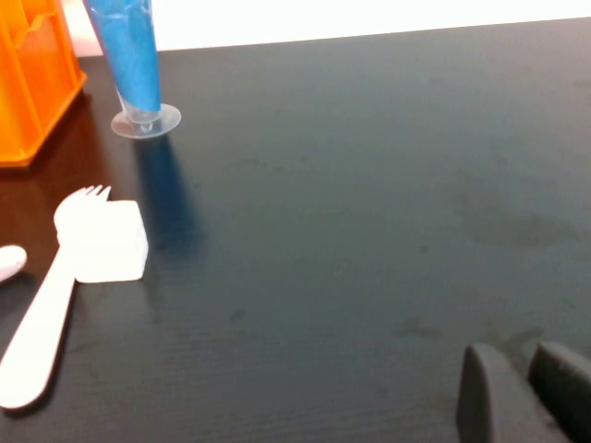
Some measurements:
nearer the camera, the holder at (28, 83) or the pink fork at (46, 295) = pink fork
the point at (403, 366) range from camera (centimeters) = 24.2
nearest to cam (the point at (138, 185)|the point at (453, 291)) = point at (453, 291)
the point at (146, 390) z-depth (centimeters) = 23.7
